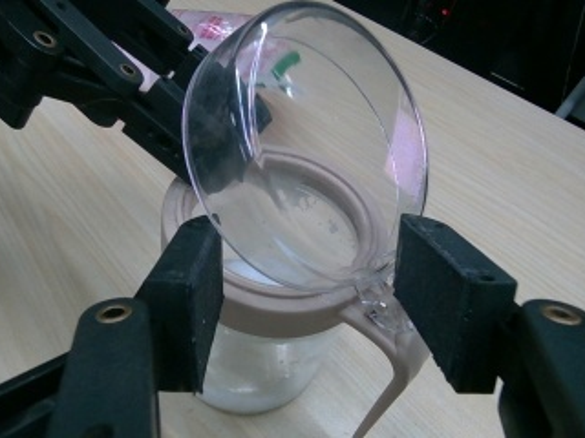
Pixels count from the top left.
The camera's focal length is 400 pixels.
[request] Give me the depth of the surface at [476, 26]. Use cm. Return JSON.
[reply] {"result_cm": 170.1}
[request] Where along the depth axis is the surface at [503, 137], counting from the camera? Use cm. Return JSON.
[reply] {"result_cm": 42.4}
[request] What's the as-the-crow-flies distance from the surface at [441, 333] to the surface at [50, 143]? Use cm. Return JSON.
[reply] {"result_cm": 28.9}
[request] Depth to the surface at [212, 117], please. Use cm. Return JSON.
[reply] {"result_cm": 11.6}
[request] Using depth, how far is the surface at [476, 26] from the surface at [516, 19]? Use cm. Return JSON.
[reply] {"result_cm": 24.1}
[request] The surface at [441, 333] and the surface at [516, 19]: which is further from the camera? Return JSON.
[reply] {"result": "surface at [516, 19]"}
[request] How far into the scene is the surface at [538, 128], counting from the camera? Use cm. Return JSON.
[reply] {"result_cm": 45.9}
